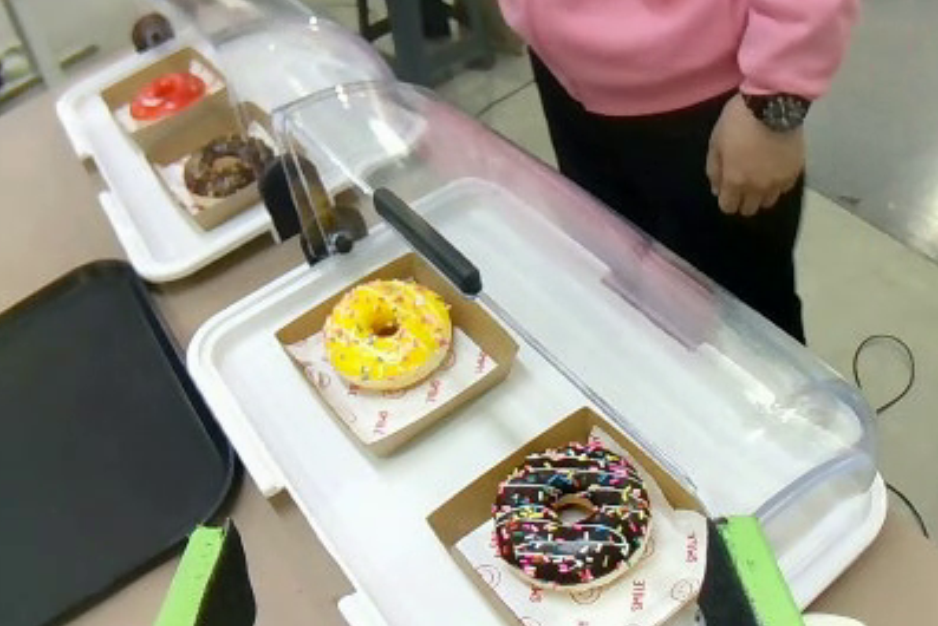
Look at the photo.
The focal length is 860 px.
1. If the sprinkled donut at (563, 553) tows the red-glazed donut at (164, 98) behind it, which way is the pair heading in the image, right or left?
right
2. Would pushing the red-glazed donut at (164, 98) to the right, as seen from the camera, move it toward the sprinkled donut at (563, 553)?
yes
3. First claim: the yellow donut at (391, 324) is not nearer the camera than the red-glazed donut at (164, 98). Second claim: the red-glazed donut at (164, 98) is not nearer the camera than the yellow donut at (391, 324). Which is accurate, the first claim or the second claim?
the second claim
